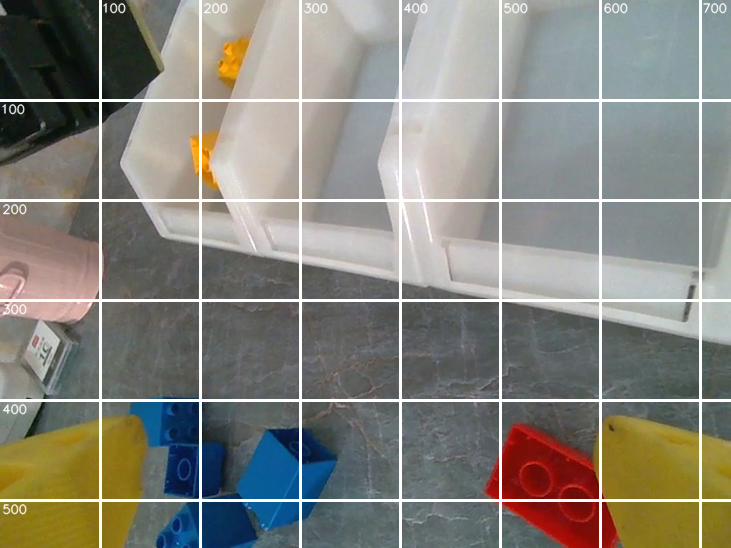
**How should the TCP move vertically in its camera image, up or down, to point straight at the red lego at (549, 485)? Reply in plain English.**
Down, in its own frame.

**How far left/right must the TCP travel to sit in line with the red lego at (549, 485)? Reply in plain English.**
Something like 7.0 cm to the right.

